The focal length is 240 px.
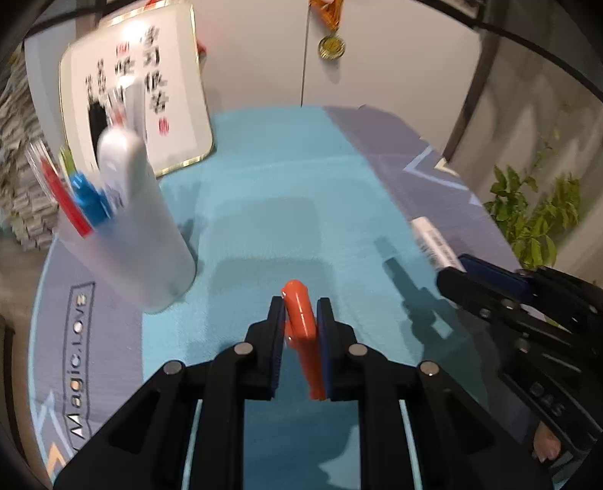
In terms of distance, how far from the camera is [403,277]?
0.596 feet

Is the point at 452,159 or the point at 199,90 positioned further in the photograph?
the point at 452,159

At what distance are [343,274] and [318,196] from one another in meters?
0.090

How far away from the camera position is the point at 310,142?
0.296m

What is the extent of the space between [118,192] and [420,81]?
73.3cm

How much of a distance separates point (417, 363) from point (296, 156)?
9.94 inches

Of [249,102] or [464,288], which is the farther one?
[249,102]

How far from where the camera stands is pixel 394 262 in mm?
191

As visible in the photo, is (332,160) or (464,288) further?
(332,160)

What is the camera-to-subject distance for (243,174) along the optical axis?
0.811 feet

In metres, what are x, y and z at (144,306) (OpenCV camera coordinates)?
(-0.114, 0.045, 0.137)

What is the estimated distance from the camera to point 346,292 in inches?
6.76

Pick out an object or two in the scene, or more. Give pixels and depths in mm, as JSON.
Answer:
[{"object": "eraser", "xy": [432, 241], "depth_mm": 127}, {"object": "orange pen", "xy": [301, 329], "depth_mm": 113}]

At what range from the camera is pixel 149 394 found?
4.9 cm

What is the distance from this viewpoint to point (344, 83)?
491 millimetres

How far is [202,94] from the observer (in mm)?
221

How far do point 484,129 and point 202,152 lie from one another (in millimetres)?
867

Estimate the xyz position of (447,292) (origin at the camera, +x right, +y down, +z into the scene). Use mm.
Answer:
(83, 27, 112)
